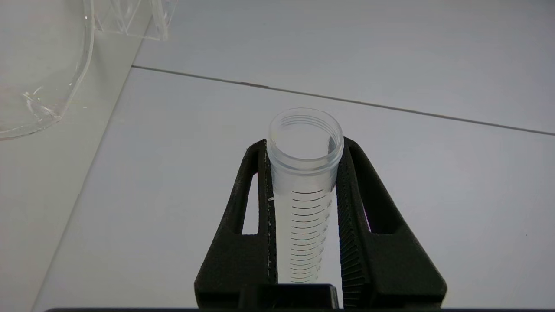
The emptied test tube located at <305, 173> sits 14.5 cm from the camera.
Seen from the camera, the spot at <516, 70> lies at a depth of 46.4 cm.
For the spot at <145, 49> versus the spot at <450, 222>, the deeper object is the spot at <145, 49>.
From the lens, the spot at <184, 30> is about 43.7 cm away.
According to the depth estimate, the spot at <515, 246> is 35.1 cm from the camera.
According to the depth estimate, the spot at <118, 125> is 35.5 cm from the camera.
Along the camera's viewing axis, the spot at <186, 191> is 33.2 cm out.
